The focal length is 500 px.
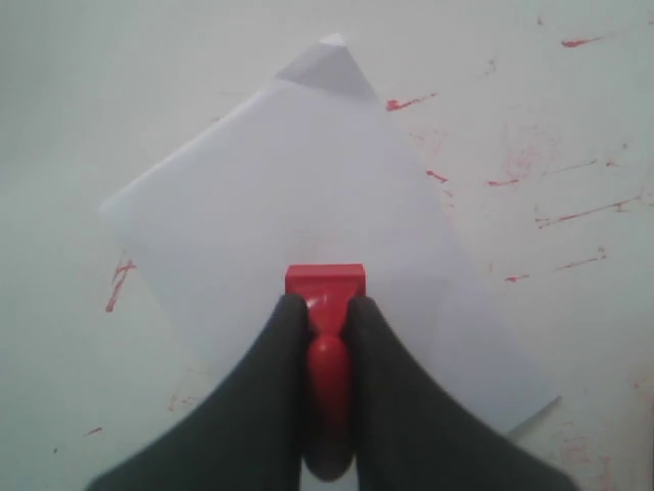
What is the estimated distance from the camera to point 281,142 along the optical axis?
177 millimetres

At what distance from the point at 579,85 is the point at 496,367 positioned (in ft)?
0.334

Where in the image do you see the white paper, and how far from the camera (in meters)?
(306,194), 0.178 meters

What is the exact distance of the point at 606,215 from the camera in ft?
0.577

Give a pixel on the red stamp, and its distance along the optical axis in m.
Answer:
(324, 280), 0.124 m

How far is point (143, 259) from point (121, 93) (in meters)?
0.059

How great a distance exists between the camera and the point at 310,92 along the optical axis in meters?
0.176

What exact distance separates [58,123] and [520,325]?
7.02 inches

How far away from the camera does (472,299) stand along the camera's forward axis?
0.178 metres

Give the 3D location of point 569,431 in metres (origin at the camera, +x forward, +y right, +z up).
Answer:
(0.180, 0.086, -0.073)

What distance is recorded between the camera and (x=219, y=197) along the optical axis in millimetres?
179

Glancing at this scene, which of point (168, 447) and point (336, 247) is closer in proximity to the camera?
point (168, 447)

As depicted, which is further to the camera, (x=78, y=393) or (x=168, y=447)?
(x=78, y=393)

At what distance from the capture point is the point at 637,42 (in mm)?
172

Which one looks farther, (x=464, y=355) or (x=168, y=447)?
(x=464, y=355)

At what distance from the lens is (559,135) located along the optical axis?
0.175 m

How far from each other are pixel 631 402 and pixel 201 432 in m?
0.170

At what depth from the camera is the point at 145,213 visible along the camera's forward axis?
0.180m

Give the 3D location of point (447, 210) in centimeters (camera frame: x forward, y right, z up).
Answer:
(17.7, 4.3, 0.5)
